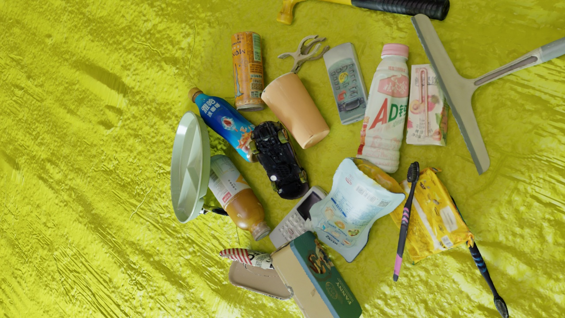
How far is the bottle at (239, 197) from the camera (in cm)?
80.1
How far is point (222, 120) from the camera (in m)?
0.782
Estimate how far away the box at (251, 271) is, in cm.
77.3
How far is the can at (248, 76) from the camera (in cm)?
78.6
